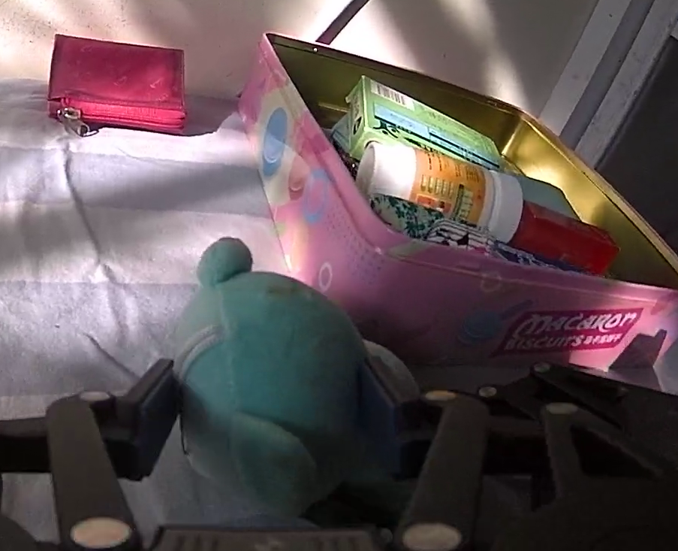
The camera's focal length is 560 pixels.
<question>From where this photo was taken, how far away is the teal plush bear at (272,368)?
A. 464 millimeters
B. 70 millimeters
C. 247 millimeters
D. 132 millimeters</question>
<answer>D.</answer>
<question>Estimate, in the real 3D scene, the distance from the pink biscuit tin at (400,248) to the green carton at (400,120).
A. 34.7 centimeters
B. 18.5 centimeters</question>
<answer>B.</answer>
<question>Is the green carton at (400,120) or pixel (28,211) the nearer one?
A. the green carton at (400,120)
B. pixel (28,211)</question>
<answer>B.</answer>
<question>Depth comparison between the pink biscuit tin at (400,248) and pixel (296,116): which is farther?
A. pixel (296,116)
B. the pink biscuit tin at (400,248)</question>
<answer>A.</answer>
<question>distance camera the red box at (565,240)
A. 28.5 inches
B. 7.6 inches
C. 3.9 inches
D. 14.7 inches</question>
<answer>D.</answer>
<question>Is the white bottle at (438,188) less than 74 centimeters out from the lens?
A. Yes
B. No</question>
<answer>A.</answer>
